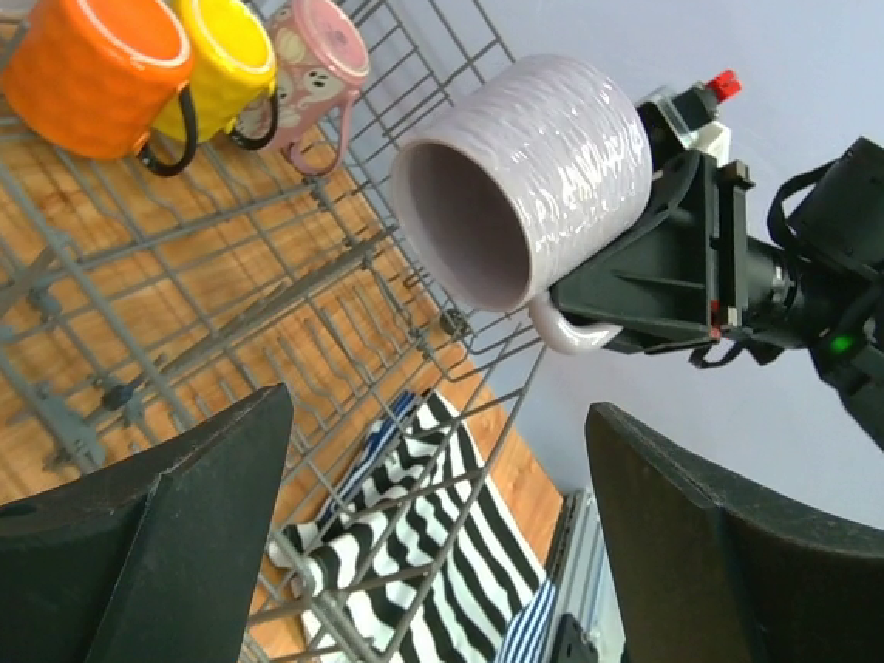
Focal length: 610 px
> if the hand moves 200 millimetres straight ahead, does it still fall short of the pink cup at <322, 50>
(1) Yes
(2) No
(1)
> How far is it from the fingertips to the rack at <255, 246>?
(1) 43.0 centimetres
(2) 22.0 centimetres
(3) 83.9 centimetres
(1)
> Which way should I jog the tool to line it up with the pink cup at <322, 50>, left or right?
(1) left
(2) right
(1)
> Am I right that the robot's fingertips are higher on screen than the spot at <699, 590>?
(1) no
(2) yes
(2)
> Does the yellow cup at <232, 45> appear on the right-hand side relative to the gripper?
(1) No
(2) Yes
(1)
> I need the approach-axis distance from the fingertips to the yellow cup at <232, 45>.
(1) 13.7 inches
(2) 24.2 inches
(1)
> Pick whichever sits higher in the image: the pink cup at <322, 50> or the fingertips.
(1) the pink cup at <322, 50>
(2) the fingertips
(1)
